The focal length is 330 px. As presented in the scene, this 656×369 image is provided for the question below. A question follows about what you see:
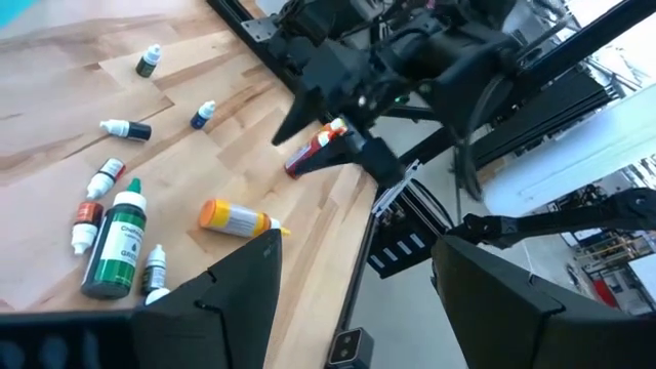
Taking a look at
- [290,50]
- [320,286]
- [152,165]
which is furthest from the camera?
[290,50]

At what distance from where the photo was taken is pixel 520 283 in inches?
2.83

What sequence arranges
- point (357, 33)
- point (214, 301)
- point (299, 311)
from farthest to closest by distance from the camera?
point (357, 33), point (299, 311), point (214, 301)

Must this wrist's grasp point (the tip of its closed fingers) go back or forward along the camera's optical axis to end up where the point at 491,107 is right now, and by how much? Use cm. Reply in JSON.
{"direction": "forward", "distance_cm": 16.2}

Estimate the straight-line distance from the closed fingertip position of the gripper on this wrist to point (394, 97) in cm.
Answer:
24.2

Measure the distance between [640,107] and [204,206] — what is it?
416.4 cm

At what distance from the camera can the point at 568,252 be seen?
4497 millimetres

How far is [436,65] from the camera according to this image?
0.927 feet

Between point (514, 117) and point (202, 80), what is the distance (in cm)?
380.1

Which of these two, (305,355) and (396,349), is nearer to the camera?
(305,355)

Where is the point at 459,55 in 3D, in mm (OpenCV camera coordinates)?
(102, -106, 262)

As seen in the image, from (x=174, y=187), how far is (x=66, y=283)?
145mm

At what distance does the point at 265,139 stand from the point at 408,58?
0.303 m

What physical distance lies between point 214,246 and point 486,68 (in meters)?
0.327

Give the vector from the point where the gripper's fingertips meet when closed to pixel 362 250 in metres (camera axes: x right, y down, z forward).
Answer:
(0.045, 0.089, 0.474)

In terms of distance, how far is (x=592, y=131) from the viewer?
331.0 centimetres

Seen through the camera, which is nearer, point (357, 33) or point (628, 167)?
point (357, 33)

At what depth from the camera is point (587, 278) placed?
13.489 feet

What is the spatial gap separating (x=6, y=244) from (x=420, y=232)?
0.701m

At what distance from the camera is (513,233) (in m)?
0.693

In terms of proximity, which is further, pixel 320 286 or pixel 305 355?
pixel 320 286

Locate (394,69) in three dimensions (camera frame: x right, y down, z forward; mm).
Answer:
(60, -113, 311)

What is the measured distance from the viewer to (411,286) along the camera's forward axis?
208.0 cm

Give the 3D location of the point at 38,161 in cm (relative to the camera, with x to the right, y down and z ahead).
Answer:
(-26.7, -2.5, 30.0)

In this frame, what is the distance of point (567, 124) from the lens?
3.329 metres

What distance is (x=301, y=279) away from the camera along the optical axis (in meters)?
0.452

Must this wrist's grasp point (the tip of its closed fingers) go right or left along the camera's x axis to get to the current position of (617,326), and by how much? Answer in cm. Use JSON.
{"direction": "right", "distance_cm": 3.1}
